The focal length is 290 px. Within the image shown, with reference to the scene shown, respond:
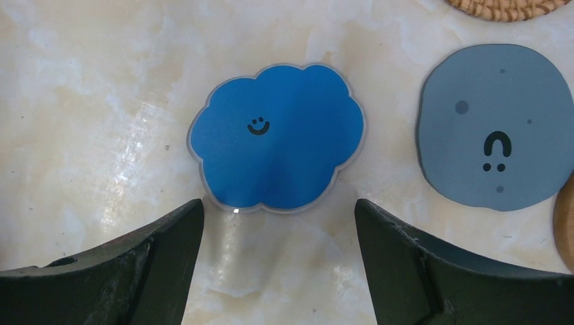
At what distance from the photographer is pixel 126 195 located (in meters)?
0.15

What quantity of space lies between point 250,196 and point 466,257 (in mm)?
100

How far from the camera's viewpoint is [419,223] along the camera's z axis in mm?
154

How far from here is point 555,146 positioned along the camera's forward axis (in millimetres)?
149

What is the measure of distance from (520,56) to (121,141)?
0.21 meters

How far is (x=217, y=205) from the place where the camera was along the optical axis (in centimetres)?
15.2

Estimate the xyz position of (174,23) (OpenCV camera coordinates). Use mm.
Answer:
(-55, -69, 143)

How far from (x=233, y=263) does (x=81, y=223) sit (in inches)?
3.24

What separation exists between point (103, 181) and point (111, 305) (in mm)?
100

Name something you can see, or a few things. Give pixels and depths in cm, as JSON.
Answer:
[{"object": "grey-blue coaster", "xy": [493, 128], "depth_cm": 14.8}, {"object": "blue cloud coaster", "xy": [277, 135], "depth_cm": 14.8}]

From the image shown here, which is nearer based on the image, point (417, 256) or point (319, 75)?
point (417, 256)

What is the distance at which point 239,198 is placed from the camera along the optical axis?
0.15m

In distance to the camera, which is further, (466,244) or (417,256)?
(466,244)

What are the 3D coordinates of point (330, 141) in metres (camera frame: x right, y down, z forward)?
(0.022, -0.012, 0.149)

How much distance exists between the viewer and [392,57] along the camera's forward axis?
14.6cm

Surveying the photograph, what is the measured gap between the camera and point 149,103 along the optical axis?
0.480 feet

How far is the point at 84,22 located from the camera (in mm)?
142
